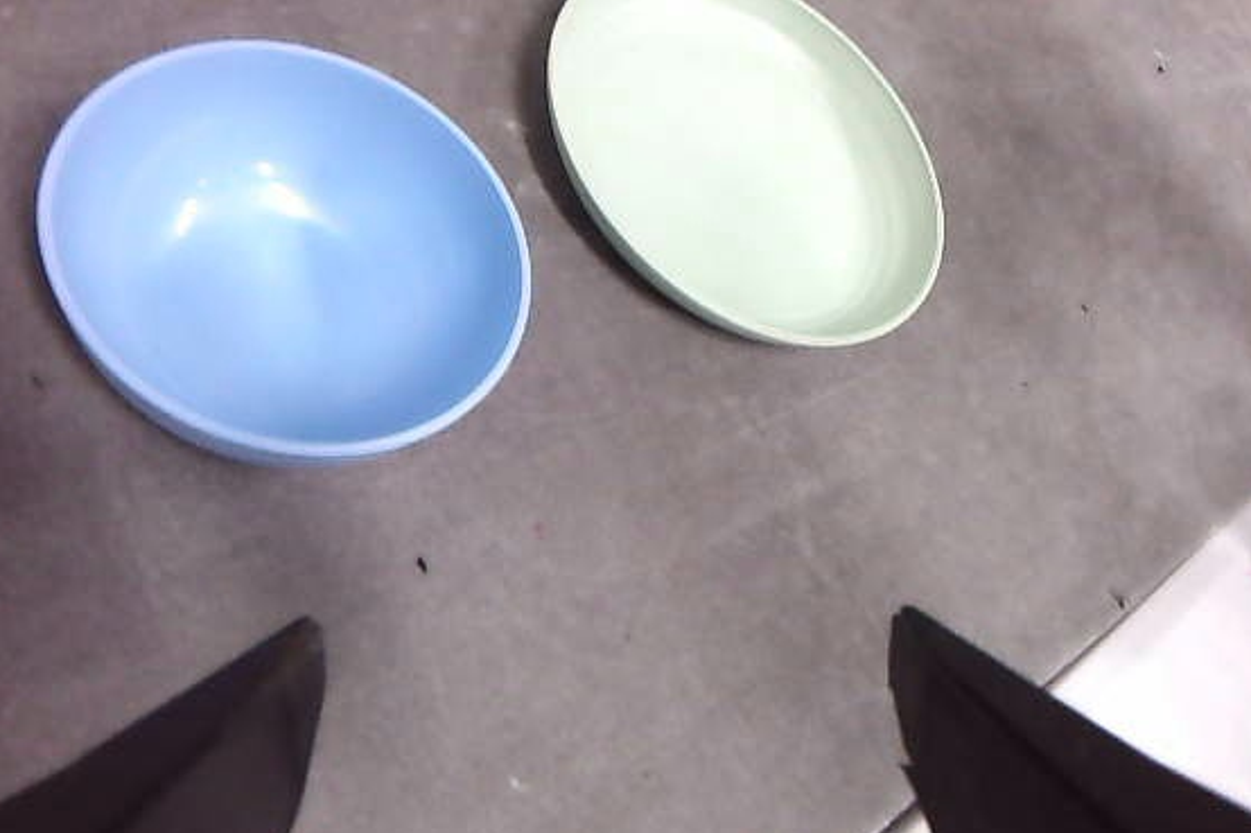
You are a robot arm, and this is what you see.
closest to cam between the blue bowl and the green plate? blue bowl
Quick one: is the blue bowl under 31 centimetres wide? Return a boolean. True
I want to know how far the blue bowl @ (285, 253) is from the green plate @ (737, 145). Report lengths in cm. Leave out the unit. 22.3
